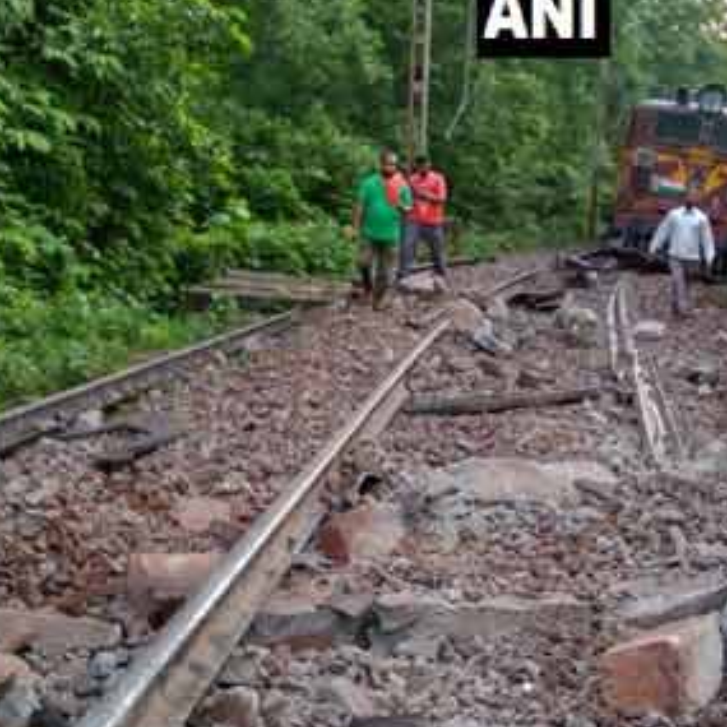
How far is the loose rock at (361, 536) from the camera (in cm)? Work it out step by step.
Edge pixels: (318, 549), (404, 518)
True size ~ 38.4 cm
Apparent size = sqrt((404 - 318)**2 + (549 - 518)**2) = 91 px
Focal length ~ 1230 px
Depth = focal length * true size / apparent size = 1230 * 38.4 / 91 = 519.0 cm
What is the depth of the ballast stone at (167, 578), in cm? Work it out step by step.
Edge pixels: (127, 564), (218, 562)
True size ~ 32.5 cm
Apparent size = sqrt((218 - 127)**2 + (564 - 562)**2) = 91 px
Depth = focal length * true size / apparent size = 1230 * 32.5 / 91 = 439.3 cm
